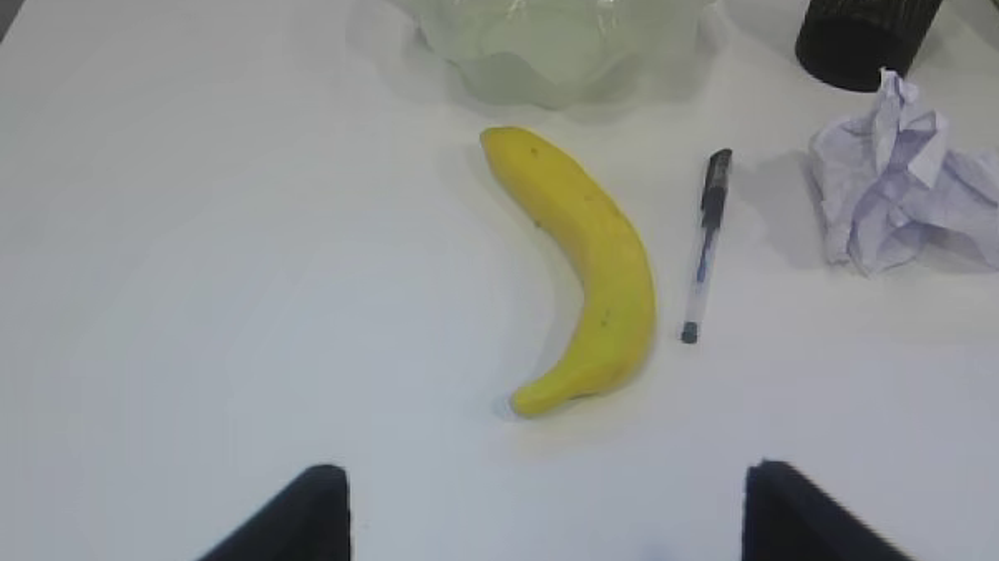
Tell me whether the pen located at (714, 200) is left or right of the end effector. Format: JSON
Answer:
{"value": "right"}
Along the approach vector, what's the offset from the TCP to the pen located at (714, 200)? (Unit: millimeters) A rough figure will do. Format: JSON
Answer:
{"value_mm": 372}
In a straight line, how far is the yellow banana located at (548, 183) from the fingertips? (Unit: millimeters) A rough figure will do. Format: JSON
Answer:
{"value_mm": 339}
